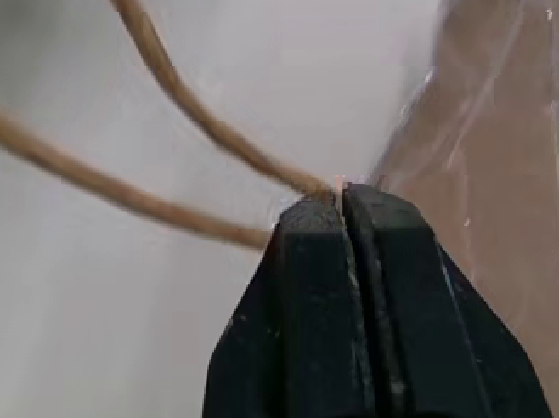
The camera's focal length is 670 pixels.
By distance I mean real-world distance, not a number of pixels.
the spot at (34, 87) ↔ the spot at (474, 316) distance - 7.2 in
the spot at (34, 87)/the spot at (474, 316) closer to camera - the spot at (474, 316)
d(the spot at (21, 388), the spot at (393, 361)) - 5.7 in
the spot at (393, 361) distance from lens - 2.5 in
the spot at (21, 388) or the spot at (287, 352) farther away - the spot at (21, 388)
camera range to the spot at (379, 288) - 2.7 in
